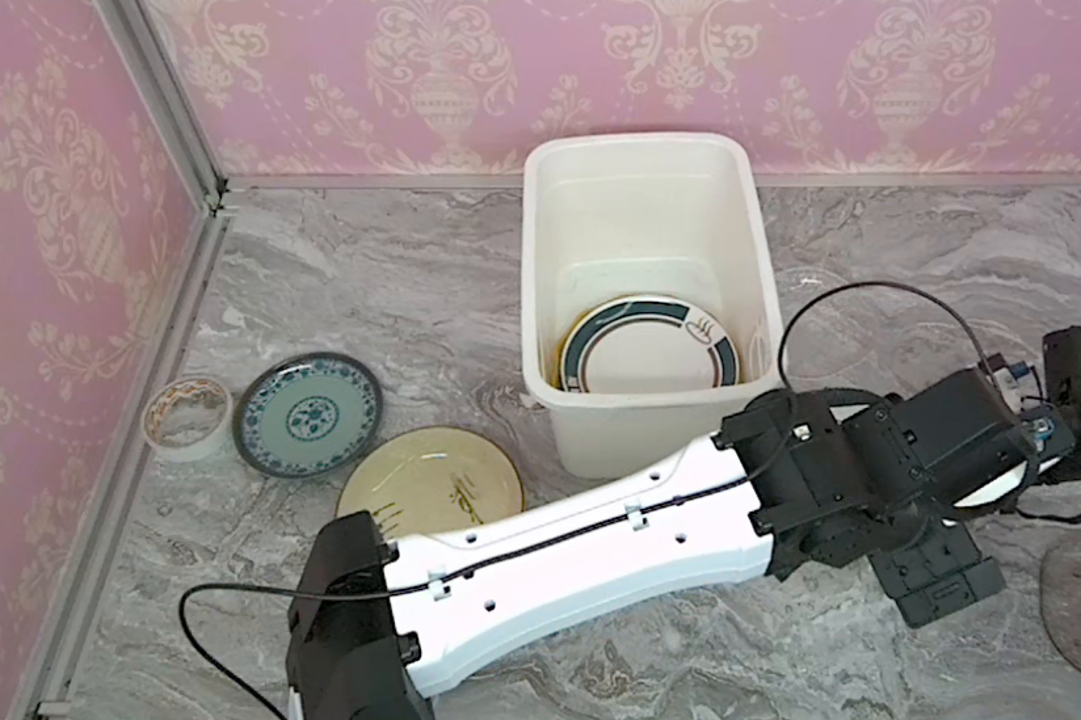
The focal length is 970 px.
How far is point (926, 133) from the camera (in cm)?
121.8
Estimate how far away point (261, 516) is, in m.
0.95
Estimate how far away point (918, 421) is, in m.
0.52
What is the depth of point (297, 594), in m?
0.50
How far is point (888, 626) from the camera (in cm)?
88.3
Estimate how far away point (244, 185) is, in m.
1.27
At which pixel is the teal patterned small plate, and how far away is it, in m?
(311, 413), 1.018 m
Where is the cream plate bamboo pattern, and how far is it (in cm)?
(432, 480), 96.2 cm
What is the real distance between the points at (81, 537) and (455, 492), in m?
0.39
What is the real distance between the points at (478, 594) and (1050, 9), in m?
0.94
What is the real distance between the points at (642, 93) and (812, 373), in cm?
38.7
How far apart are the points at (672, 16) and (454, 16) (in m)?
0.24
